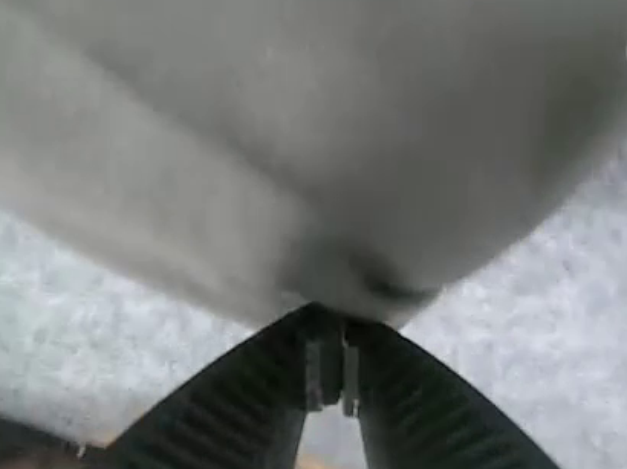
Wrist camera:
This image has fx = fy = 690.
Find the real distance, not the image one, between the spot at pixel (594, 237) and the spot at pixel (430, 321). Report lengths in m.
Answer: 0.047 metres
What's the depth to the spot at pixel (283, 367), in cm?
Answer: 11.5 centimetres
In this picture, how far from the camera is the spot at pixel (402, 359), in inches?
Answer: 4.5 inches
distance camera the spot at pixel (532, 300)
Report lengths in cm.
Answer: 15.7 centimetres
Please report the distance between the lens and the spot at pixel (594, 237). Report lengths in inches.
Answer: 5.5 inches
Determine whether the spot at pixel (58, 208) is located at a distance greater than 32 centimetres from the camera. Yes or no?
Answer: no
